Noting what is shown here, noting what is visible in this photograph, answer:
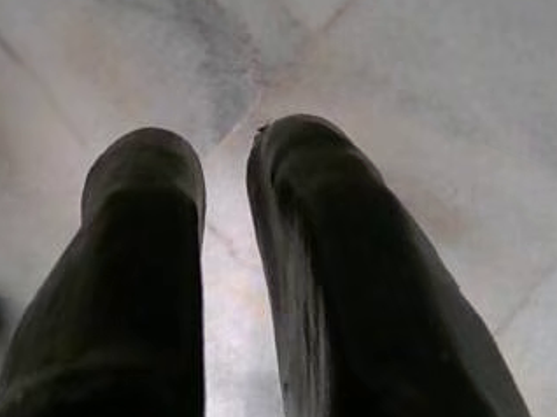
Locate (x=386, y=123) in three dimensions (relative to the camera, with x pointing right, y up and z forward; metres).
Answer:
(0.103, 0.082, 0.708)

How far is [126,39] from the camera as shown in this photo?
0.645 m

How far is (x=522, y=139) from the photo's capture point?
74.7 cm

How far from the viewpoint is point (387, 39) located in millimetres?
709

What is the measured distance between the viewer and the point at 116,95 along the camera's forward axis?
0.643 m

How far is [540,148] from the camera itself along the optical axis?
75.2 cm

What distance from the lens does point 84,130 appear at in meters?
0.637

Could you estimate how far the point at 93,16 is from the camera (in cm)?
63.6

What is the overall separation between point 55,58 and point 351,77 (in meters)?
0.280

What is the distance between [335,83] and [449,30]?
5.10 inches

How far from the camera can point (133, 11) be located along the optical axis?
0.646 m

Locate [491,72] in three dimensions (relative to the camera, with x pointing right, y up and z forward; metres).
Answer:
(0.210, 0.135, 0.738)

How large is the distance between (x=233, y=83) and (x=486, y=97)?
10.08 inches

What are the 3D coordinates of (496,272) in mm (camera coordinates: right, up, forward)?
(220, -65, 748)

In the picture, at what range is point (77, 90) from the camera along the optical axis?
63.4 cm

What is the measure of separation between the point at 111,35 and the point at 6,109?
116mm

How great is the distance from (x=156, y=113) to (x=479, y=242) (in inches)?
13.71

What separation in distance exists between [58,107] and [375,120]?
30.2 centimetres
